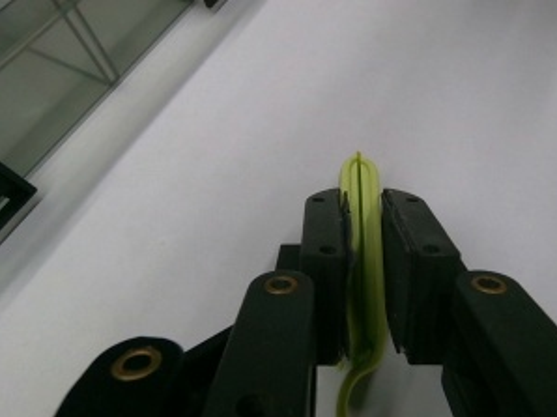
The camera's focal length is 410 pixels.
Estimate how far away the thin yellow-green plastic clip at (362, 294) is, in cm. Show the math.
Real span: about 5.2 cm
Opposite edges: (361, 377), (365, 160)
Span in the image = sqrt((365 - 361)^2 + (377 - 160)^2) = 217 px
Distance from the camera = focal length * real span / span in the image = 410 * 5.2 / 217 = 9.8 cm
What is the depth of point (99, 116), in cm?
14.0
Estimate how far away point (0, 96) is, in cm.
11.0
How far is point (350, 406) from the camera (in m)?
0.099
